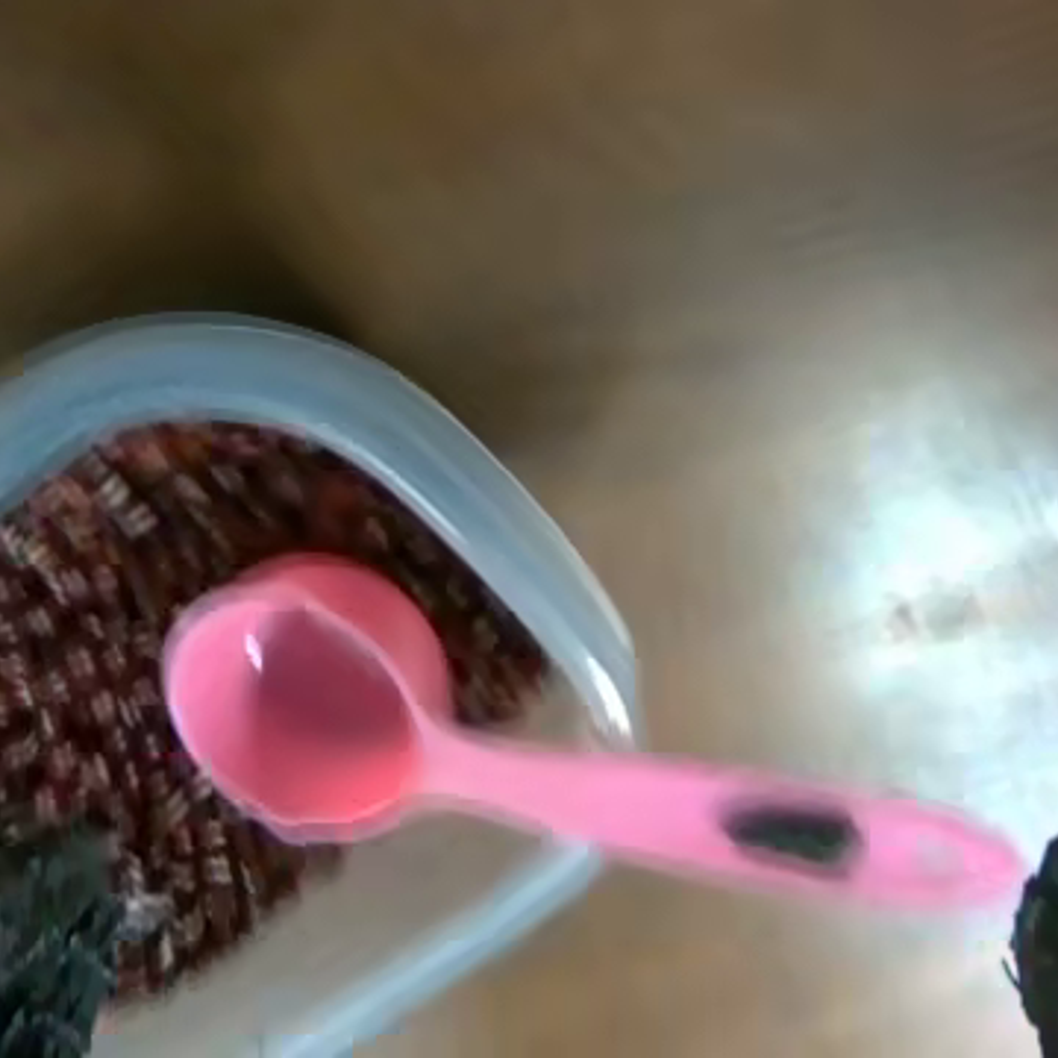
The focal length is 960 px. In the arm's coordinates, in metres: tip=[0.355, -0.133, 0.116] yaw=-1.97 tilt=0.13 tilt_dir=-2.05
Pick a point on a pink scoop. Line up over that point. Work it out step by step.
Pink scoop: pixel (310, 706)
Spot straight below the gripper: (537, 623)
Offset right in the picture ≈ -0.039 m
Offset up in the picture ≈ -0.028 m
Picture right, in the arm's axes = (cos(yaw), sin(yaw)) = (cos(-1.97), sin(-1.97)) = (-0.389, -0.921)
Picture up, in the arm's axes = (-sin(yaw), cos(yaw)) = (0.921, -0.389)
Move = offset right × picture right + offset up × picture up = -0.039 × (-0.389, -0.921) + (-0.028) × (0.921, -0.389) = (-0.011, 0.047) m
New position = tip + move = (0.355, -0.133) + (-0.011, 0.047) = (0.344, -0.086) m
Length of the move = √((-0.011)² + 0.047²) = 0.048 m
Lined up before moving (within 0.02 m)? 0.048 ≥ 0.02, so no
